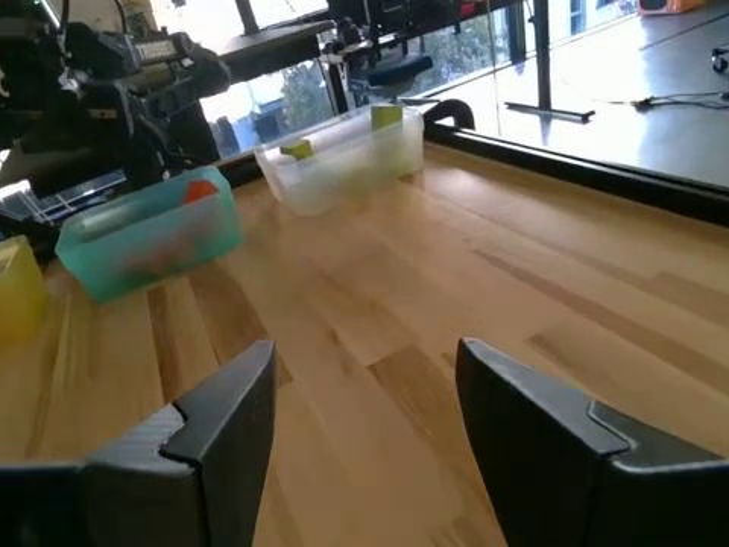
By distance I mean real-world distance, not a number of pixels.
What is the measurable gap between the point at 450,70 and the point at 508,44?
50.1cm

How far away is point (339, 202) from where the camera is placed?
1.877 ft

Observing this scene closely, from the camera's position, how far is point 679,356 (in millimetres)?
285

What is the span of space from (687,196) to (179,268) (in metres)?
0.466

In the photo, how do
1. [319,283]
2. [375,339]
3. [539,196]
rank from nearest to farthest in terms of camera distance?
[375,339] → [319,283] → [539,196]

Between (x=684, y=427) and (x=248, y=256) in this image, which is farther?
(x=248, y=256)

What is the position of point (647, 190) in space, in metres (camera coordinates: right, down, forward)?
(0.234, -0.069, 0.428)

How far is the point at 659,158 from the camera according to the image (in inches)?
95.98

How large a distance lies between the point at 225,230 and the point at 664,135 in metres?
2.799

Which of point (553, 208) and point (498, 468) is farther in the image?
point (553, 208)

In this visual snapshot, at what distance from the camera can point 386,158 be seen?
0.576 m

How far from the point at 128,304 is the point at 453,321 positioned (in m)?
0.325

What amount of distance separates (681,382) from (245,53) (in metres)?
1.024

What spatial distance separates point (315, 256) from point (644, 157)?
8.230 feet

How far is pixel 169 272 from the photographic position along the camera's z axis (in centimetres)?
51.3

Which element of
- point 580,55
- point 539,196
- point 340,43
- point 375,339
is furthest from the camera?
point 580,55

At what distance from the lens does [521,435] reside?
79 mm

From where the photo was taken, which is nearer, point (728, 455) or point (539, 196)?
point (728, 455)

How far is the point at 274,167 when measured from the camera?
530mm

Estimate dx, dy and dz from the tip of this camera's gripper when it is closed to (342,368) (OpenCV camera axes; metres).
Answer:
(-0.017, 0.045, 0.224)

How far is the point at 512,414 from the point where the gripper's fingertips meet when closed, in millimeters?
36

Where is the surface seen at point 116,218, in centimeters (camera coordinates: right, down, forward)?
(-30.2, -6.7, 57.3)

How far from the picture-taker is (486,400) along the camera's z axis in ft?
0.300

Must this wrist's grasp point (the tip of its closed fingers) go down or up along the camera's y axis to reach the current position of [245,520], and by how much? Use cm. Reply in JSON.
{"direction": "down", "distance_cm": 2.1}

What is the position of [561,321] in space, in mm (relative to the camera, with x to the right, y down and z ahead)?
(126, 31, 330)

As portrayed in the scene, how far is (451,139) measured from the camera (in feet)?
2.128

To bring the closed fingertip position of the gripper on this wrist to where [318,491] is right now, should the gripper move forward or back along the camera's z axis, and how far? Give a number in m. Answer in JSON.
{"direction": "forward", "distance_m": 0.146}
